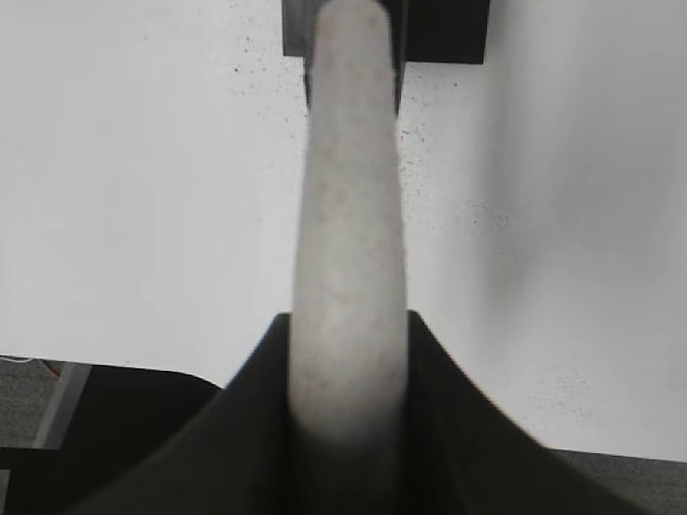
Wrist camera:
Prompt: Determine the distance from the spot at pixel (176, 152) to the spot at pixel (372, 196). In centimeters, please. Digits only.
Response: 18.7

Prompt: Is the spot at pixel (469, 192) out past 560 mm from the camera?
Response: no

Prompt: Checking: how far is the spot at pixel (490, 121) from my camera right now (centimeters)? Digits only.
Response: 23.5

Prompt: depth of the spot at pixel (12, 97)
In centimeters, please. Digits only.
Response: 25.6

